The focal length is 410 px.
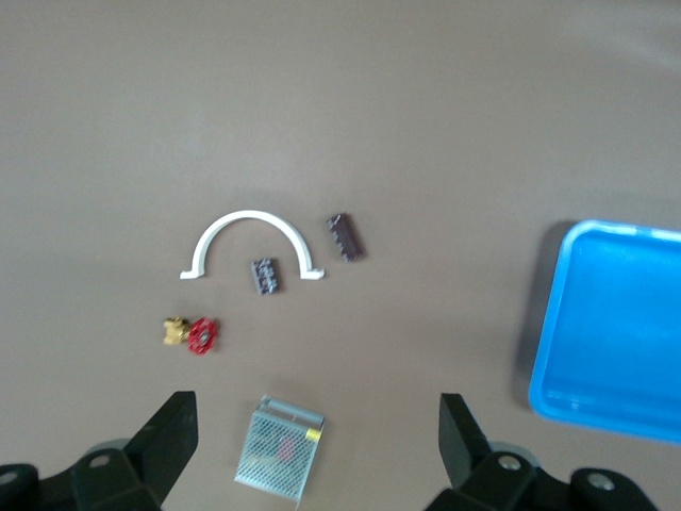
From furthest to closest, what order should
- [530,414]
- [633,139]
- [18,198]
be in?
1. [18,198]
2. [530,414]
3. [633,139]

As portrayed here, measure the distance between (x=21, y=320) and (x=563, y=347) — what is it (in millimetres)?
801

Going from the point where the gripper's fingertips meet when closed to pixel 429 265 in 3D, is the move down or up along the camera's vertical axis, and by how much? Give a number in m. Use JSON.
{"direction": "up", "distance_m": 0.055}

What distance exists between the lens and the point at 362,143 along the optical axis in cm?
55.2

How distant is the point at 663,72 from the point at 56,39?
809mm

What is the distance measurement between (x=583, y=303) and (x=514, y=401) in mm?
163

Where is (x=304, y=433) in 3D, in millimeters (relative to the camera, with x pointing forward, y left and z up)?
(567, 54, -240)

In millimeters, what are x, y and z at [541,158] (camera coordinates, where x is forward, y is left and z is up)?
(530, -255, 132)

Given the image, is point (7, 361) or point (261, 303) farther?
point (7, 361)

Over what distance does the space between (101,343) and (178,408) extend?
588 mm

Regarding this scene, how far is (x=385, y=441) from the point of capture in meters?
0.595

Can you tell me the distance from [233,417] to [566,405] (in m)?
0.470

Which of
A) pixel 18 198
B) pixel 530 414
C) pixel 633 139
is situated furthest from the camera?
pixel 18 198

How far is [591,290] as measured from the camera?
1.772ft

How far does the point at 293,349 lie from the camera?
59.5cm

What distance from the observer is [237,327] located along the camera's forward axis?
0.600 m

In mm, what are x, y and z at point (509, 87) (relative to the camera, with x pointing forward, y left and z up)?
(525, -212, 221)

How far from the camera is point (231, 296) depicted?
596 mm

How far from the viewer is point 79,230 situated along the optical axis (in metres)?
0.609

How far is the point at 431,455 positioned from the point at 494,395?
0.411 feet

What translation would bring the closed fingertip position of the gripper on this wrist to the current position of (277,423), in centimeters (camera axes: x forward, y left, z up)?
(40.7, 8.2, -16.4)

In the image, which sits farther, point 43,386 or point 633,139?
point 43,386

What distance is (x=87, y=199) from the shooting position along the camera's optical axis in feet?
1.975

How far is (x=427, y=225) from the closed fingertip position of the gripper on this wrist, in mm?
424

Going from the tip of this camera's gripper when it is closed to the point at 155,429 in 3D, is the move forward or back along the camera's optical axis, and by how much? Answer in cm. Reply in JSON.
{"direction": "back", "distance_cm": 4.3}

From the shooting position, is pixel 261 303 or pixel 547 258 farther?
pixel 261 303

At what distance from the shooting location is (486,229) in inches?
21.57
